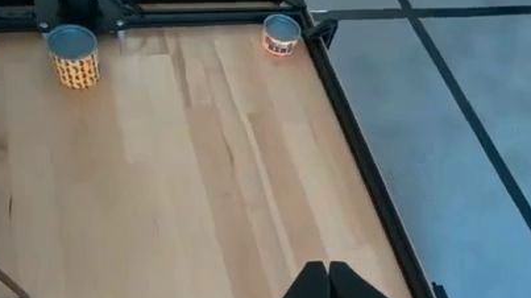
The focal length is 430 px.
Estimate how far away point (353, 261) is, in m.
0.60
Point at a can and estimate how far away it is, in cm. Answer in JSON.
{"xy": [71, 40], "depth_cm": 58.4}
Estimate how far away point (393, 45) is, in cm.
215.0
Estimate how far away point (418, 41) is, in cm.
221.3
